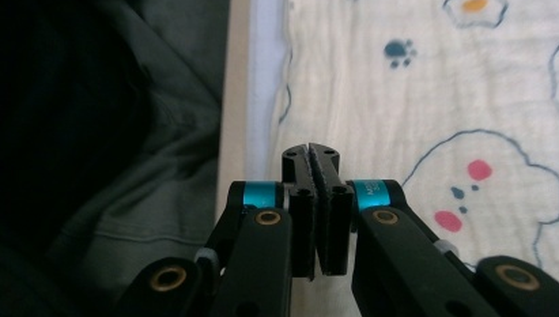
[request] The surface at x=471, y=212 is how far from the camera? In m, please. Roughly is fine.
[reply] 0.10 meters from the camera.
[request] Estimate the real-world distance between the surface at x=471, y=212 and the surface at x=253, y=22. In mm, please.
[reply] Approximately 139 millimeters.
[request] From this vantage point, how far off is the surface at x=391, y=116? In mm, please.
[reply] It's about 126 millimeters away.
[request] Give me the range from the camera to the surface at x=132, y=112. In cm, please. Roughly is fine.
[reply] Looks like 25 centimeters.
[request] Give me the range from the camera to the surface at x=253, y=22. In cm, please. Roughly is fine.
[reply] Its depth is about 16 centimeters.
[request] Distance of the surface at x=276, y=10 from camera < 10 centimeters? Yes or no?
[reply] no
